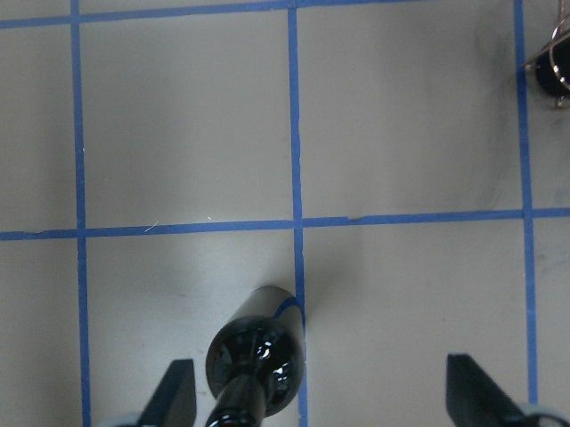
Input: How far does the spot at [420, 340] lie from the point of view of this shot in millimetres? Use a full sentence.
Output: From the viewpoint of this photo, the spot at [420, 340] is 440 mm away.
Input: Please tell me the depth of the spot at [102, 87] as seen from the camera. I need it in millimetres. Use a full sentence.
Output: The camera's distance to the spot at [102, 87] comes out to 459 mm.
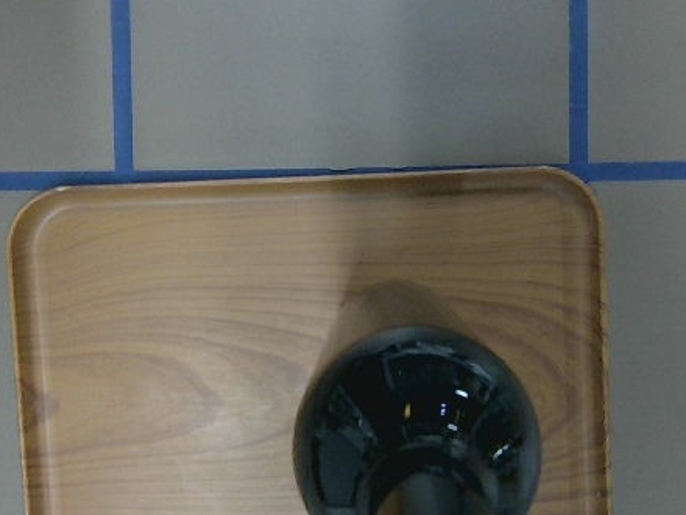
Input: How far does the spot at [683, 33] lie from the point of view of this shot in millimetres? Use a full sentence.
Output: From the viewpoint of this photo, the spot at [683, 33] is 384 mm away.
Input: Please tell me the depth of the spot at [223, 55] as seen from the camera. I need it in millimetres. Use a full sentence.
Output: The camera's distance to the spot at [223, 55] comes out to 394 mm.
